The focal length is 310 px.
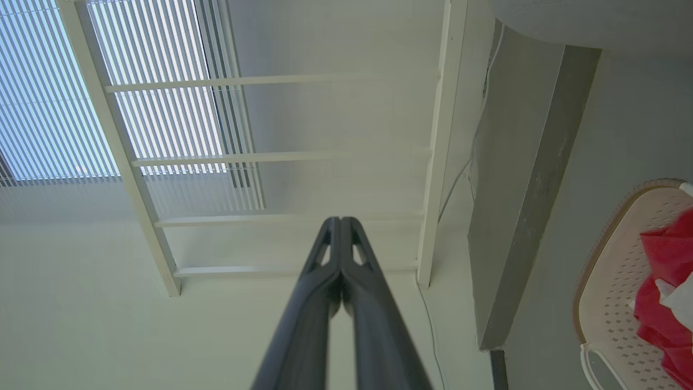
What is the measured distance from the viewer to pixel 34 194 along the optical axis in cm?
112.5

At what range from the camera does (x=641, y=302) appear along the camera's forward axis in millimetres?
439

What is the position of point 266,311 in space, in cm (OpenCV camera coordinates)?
(-27.3, 39.6, 100.3)

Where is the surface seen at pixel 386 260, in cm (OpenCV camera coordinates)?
(13.3, 22.1, 102.0)

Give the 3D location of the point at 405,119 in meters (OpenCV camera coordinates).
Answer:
(0.194, -0.249, 1.030)

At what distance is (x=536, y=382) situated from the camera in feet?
2.654

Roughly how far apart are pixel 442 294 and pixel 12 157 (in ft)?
5.613

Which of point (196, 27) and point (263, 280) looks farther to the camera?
point (263, 280)

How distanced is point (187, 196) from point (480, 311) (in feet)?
3.509

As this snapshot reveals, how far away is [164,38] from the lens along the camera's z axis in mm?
760

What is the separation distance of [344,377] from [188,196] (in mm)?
810

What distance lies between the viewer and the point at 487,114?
2.952 feet

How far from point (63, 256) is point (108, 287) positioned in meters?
0.255

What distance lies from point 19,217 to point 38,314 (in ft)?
1.468

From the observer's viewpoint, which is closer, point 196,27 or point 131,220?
point 196,27

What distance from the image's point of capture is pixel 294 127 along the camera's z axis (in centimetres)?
102.5

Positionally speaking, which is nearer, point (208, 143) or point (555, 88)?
point (555, 88)

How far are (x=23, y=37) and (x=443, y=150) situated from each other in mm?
1350

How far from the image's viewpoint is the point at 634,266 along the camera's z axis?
0.438 m

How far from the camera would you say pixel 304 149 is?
3.483 feet

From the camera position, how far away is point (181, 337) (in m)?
0.974
